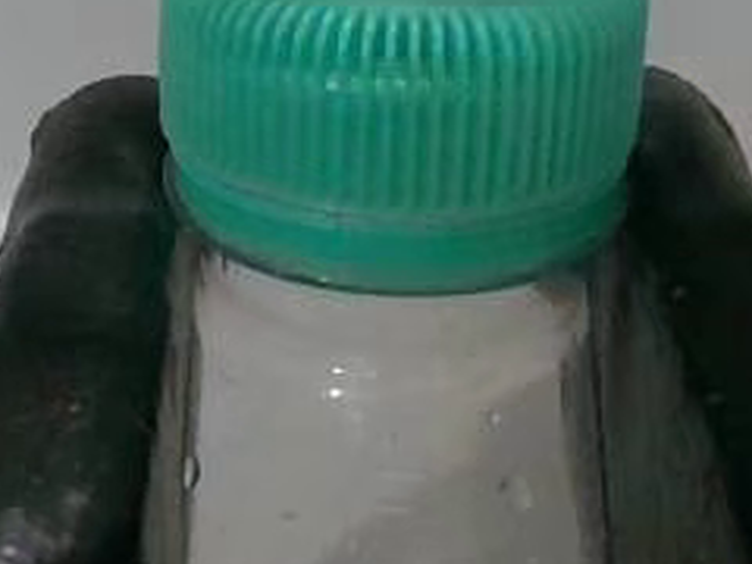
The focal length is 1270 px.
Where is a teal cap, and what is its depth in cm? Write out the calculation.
Location: (405, 73)
Opposite edges: (162, 84), (638, 99)
Size in pixels = √((638 - 162)² + (99 - 84)²) = 476 px
True size ≈ 2.8 cm
Distance from the camera = focal length · true size / size in pixels = 1270 · 2.8 / 476 = 7.5 cm
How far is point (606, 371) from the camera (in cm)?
8.1
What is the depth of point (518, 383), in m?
0.08
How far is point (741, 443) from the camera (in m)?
0.06
